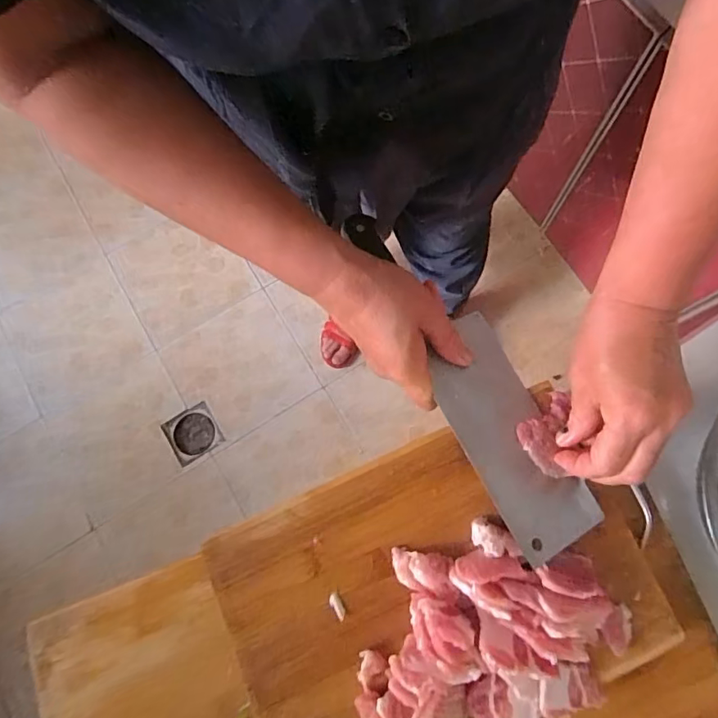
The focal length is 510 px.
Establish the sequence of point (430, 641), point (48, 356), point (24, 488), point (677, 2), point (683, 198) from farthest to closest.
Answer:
point (48, 356)
point (24, 488)
point (677, 2)
point (430, 641)
point (683, 198)

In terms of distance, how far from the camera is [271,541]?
1.238 feet

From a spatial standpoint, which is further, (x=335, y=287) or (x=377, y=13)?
(x=335, y=287)

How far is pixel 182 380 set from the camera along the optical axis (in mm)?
1218

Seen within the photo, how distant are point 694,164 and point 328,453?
977 mm

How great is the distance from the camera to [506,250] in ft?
4.070

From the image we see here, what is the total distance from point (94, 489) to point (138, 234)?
2.003 feet

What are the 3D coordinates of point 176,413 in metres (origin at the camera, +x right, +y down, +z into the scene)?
(-0.409, 0.122, 1.199)

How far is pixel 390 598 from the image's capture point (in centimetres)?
35.9

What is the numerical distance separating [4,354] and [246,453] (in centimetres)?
56.3

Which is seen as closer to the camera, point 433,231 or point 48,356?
point 433,231

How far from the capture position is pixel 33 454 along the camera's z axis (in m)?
1.116

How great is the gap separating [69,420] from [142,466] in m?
0.191

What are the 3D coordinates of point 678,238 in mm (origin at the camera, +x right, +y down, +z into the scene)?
(184, -69, 274)

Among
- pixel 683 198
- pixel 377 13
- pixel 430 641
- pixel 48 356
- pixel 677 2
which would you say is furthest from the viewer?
pixel 48 356

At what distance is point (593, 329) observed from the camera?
0.319m

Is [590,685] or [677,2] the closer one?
[590,685]

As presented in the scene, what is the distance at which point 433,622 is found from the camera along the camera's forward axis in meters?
0.326

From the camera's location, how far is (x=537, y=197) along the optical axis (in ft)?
3.366

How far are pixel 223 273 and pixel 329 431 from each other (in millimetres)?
465

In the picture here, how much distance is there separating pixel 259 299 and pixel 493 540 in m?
0.985

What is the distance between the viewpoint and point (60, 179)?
1.339 m

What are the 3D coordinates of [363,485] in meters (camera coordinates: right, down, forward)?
(0.005, 0.093, 0.382)
